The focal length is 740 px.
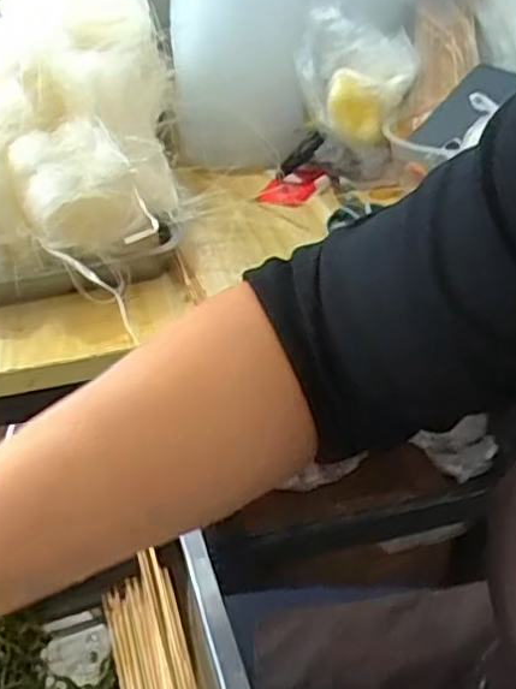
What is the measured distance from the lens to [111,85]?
736mm

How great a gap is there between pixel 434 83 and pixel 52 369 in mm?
563

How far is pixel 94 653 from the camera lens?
49.0 centimetres

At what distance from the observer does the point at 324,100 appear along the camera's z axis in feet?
2.854

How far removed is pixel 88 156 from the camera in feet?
2.080

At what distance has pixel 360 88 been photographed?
0.857 meters

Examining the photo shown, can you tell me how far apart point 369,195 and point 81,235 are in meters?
0.356

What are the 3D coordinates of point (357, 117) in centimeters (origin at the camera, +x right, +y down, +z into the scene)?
(12.1, -27.6, 88.1)

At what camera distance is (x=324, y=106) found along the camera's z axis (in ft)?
2.870

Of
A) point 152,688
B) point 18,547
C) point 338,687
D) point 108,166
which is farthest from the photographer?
point 108,166

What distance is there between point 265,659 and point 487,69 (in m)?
0.683

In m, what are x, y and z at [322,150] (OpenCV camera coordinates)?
(0.080, -0.240, 0.902)

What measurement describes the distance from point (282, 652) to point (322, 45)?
655mm

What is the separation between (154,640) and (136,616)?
0.020 m

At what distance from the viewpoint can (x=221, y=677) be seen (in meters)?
0.409

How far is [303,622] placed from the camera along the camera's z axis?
1.961 feet

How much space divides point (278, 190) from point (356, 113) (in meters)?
0.135

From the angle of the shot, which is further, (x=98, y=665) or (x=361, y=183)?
(x=361, y=183)

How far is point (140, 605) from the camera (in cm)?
49.9

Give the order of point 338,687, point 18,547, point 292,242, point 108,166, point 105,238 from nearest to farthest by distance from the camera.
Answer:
point 18,547
point 338,687
point 108,166
point 105,238
point 292,242

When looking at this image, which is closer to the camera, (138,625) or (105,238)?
(138,625)

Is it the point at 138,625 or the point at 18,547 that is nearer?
the point at 18,547

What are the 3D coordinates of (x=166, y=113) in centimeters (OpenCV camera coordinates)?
(-10.9, -27.6, 87.0)
